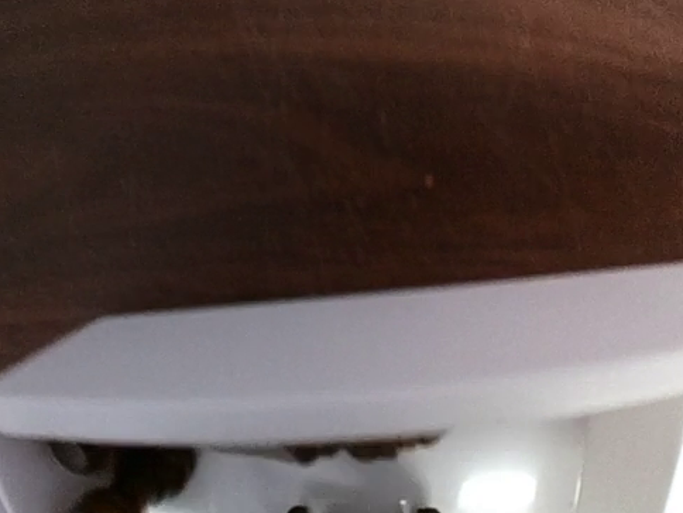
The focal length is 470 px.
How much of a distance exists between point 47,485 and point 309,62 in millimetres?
84

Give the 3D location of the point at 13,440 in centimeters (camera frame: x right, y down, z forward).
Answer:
(-5.0, 2.7, 5.6)

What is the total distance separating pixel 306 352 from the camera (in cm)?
5.9

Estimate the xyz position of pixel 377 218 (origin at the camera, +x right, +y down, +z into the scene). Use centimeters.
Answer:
(0.6, -0.7, 8.4)

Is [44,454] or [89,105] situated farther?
[89,105]

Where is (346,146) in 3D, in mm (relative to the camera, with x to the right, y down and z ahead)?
(1, -19, 82)

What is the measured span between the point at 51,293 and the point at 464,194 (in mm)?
87

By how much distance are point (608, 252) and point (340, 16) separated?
2.63 inches

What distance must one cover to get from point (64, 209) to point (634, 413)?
11.4 cm

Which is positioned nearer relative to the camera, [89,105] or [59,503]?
[59,503]

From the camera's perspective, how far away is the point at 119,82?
0.268 feet

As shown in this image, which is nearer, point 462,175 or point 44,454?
point 44,454

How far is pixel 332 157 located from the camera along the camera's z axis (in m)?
0.08

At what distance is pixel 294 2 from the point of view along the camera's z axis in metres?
0.08

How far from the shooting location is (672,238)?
8.1 centimetres

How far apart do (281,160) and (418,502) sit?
0.243ft

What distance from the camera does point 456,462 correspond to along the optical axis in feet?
0.29

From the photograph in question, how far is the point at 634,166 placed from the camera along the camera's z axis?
7.9cm

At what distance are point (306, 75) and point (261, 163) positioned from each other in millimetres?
18

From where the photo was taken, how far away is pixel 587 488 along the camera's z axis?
8.4 centimetres

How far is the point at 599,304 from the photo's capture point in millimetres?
63
